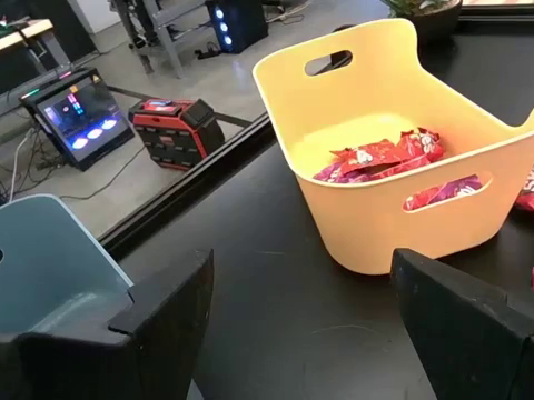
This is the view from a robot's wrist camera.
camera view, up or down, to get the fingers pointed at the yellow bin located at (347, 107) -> Up
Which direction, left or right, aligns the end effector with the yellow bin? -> Right
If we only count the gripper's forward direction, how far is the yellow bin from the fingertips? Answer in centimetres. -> 38 cm
